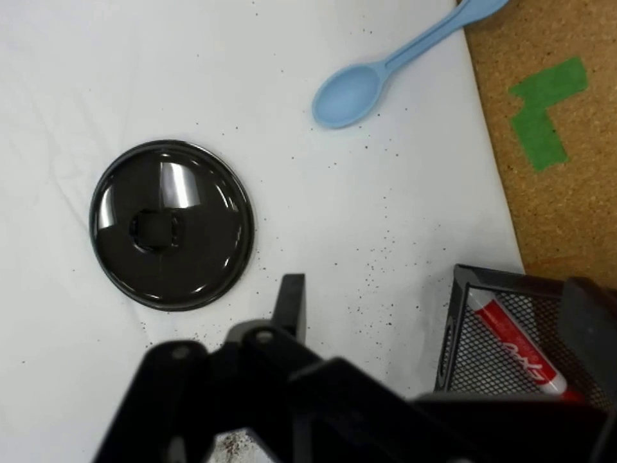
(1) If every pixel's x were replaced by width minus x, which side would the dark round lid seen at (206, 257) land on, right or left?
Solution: right
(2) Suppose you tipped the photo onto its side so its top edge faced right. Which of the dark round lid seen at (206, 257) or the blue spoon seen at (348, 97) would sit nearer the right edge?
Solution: the blue spoon
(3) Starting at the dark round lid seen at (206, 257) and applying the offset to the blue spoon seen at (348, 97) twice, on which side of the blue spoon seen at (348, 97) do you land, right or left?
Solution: right
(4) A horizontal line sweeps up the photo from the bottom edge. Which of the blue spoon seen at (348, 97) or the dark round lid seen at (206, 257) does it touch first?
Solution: the dark round lid
